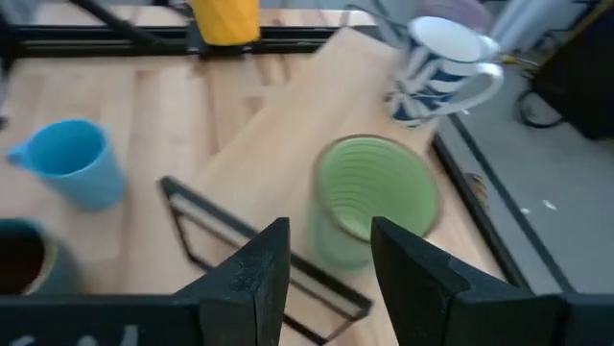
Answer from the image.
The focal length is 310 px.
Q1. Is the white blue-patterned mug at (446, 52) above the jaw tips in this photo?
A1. Yes

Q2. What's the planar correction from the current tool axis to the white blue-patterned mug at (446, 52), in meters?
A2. Right 0.134m and up 0.061m

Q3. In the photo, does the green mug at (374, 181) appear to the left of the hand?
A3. No

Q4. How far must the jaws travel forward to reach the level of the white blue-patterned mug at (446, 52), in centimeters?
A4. About 24.2cm

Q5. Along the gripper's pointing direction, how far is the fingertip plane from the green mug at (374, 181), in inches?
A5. About 5.5in

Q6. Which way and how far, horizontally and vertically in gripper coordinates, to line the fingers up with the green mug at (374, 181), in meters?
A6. Right 0.047m and down 0.039m

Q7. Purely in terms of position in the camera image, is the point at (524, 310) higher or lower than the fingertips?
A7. Lower

